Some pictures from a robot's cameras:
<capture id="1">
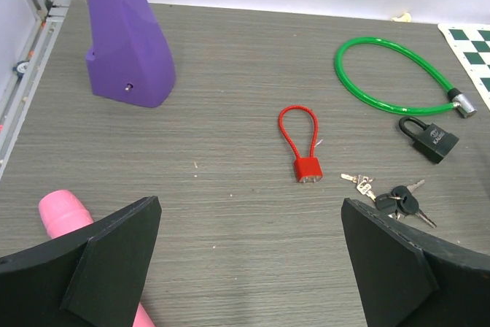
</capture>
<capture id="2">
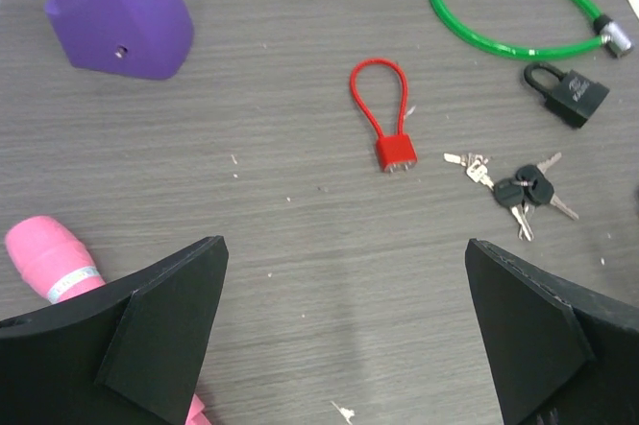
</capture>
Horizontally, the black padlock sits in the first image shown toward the right.
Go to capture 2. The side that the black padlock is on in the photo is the right.
